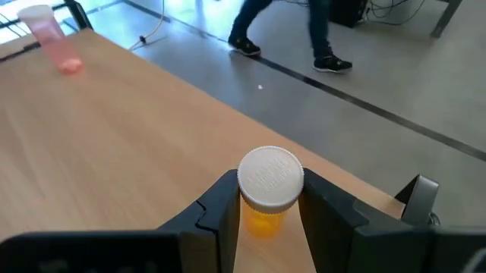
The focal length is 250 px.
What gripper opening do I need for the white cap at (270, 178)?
25 millimetres
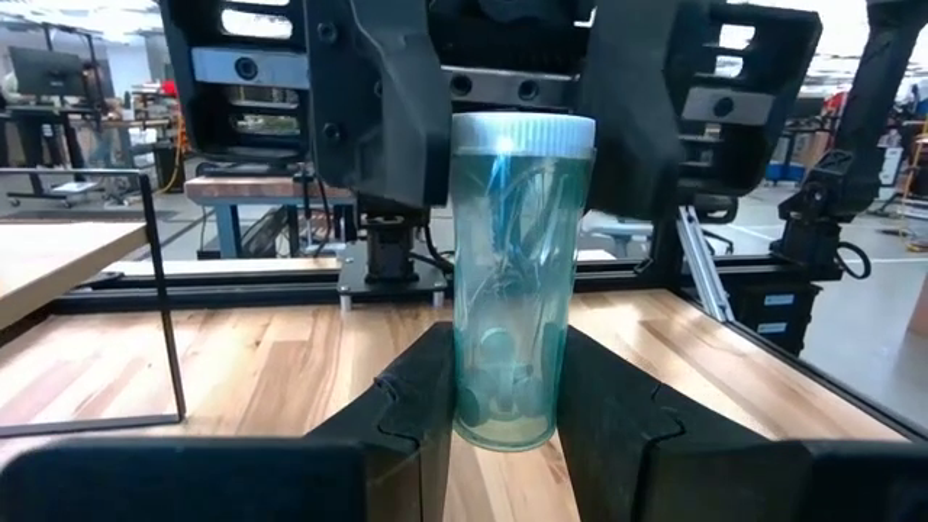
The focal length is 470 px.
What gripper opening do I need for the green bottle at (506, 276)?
23 millimetres
